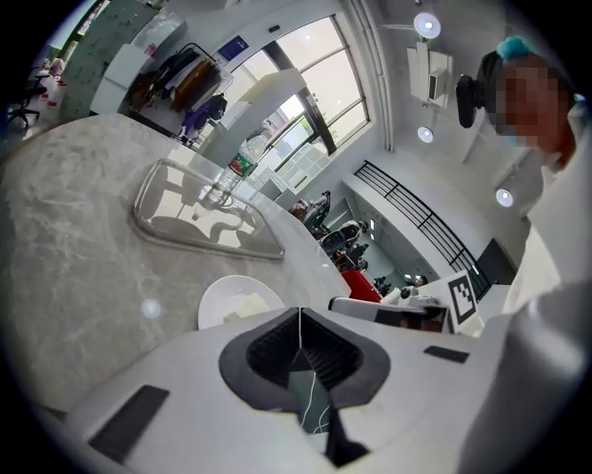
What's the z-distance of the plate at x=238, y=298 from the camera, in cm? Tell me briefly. From the lens, the plate at x=238, y=298 is about 18.6 centimeters away.
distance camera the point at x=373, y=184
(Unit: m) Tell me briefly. Seen from the camera, the point at x=373, y=184 lies at a depth of 4.500 meters.
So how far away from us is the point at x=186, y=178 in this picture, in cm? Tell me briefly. The point at x=186, y=178 is at a depth of 27.5 centimeters.
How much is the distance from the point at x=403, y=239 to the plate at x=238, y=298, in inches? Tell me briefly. The plate at x=238, y=298 lies at a distance from the point at x=403, y=239 of about 195.2 inches.
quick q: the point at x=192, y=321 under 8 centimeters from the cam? No.
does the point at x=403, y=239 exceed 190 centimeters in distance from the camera Yes.
